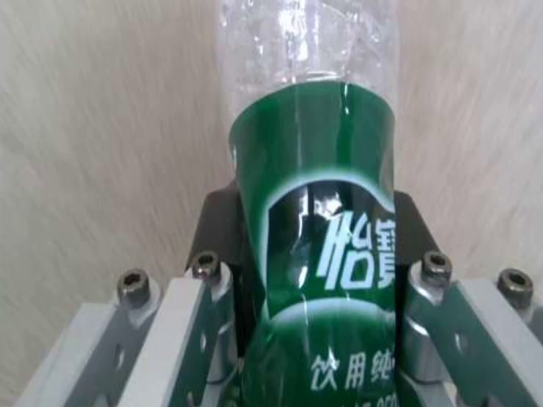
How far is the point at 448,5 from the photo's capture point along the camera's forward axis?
0.883 feet

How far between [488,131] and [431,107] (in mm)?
48

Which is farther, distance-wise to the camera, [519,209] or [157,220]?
[519,209]

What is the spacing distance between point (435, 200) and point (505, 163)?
0.063m

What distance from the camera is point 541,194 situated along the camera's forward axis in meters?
0.262

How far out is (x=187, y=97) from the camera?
18.6 centimetres

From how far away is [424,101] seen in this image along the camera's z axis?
0.264 meters

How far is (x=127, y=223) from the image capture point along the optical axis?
17.6cm

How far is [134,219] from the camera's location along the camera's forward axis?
176 mm

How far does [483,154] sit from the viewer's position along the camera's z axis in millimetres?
266

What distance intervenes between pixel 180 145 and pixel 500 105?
245 mm

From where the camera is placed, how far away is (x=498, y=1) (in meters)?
0.277

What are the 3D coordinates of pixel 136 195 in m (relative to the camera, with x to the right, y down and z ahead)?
(-0.067, -0.003, 0.177)

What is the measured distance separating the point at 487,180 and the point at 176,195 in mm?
223

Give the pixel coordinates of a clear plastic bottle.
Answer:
(311, 170)

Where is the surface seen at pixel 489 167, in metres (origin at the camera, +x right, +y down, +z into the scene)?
(0.162, -0.020, 0.265)

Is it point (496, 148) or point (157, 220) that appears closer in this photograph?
point (157, 220)
